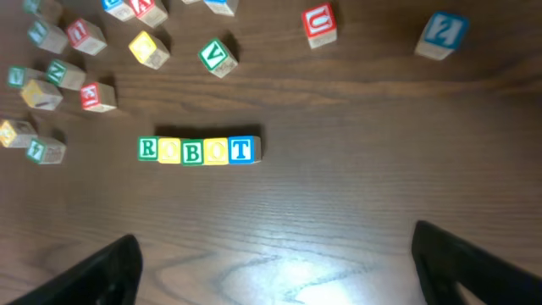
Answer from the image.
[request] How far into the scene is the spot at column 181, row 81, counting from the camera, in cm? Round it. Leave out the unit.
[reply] 36
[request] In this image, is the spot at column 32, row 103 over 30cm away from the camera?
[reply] Yes.
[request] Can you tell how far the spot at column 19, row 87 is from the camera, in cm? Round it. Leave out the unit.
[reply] 40
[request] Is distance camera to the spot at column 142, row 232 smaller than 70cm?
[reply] Yes.
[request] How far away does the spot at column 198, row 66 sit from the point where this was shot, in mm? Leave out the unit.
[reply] 353
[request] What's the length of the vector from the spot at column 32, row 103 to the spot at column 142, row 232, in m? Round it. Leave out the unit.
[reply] 0.24
